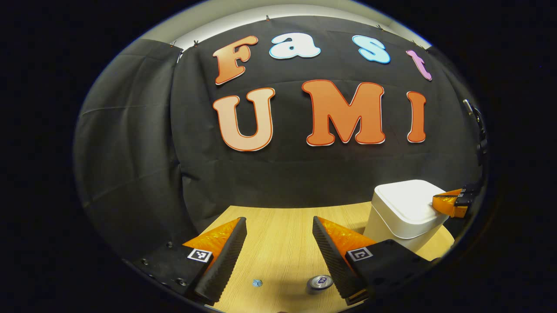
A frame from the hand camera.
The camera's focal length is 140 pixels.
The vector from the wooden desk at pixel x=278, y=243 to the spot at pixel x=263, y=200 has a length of twenty-seven centimetres.
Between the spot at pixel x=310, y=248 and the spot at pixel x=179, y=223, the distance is sixty-five centimetres.
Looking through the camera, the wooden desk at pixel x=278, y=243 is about forty-three centimetres away.
